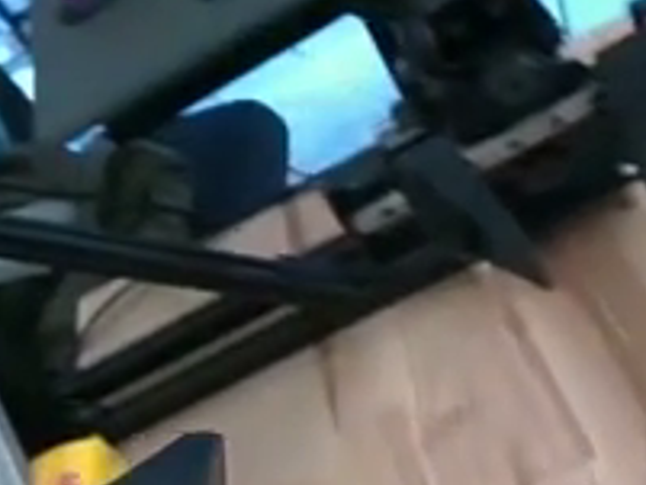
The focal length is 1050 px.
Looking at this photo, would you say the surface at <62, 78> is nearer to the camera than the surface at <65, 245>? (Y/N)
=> N
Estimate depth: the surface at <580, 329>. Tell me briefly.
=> Its depth is about 594 mm.
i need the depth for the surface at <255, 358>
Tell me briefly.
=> The camera is 700 mm from the surface at <255, 358>.
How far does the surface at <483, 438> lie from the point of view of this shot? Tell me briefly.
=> That's 568 mm.
